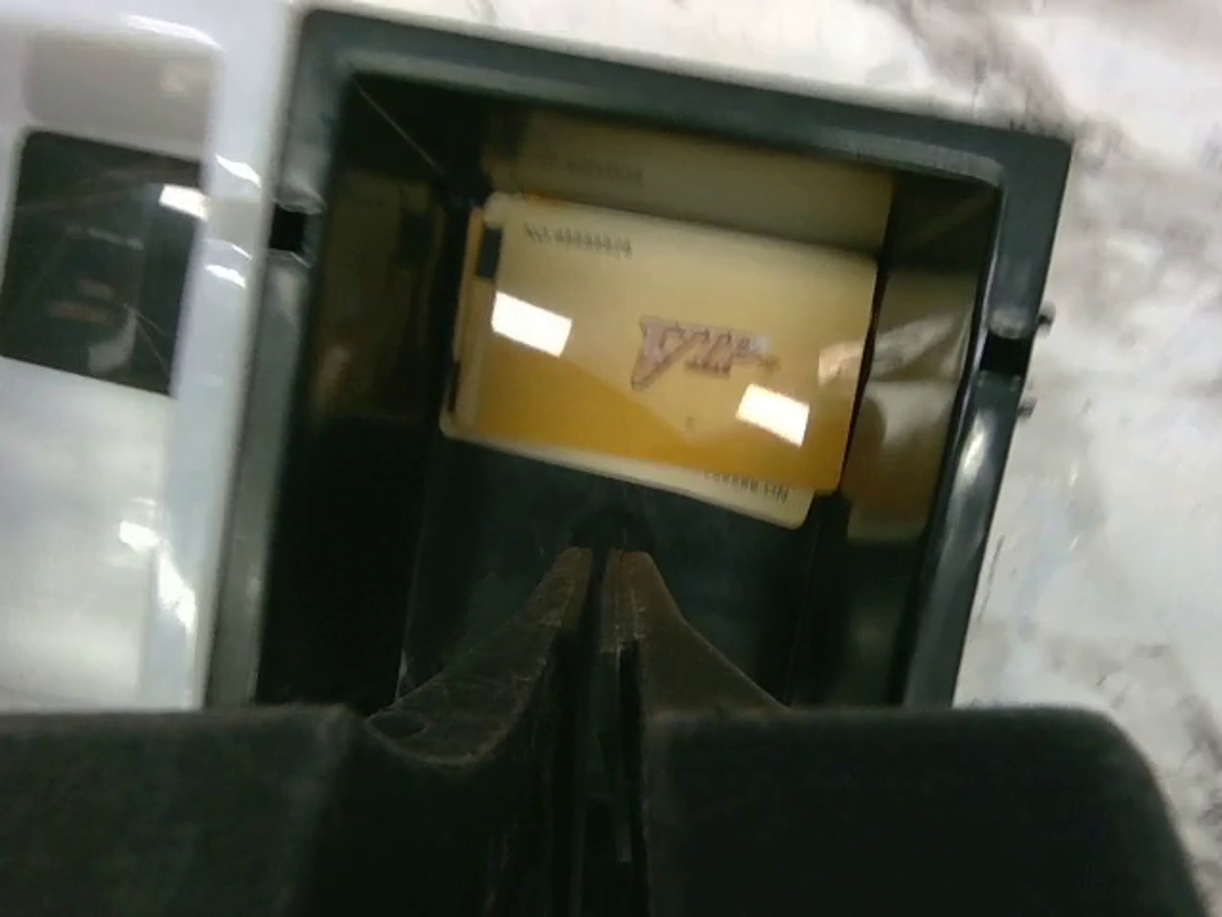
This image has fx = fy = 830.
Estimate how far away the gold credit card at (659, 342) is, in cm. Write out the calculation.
Actual size ≈ 8.8 cm
Endpoints: (467, 313), (837, 369)
Size in the image = √((837 - 467)² + (369 - 313)²) = 374 px
Distance = focal length × actual size / size in the image = 830 × 8.8 / 374 = 19.5 cm
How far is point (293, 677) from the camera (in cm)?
14.9
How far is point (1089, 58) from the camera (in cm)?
19.6
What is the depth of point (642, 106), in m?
0.13
